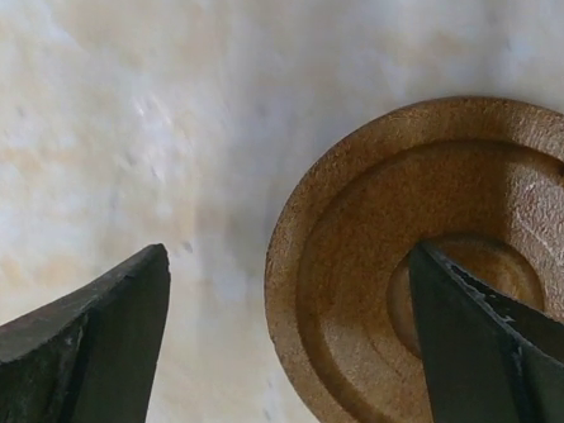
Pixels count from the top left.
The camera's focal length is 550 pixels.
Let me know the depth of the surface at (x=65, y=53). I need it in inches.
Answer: 6.7 inches
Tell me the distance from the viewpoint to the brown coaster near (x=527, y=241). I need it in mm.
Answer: 140 millimetres
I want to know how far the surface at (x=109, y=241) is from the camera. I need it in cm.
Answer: 18.2 centimetres
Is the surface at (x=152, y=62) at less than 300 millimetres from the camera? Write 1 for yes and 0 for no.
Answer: 1
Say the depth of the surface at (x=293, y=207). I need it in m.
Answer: 0.153 metres
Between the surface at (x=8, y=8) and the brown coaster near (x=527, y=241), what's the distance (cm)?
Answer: 17.0 centimetres
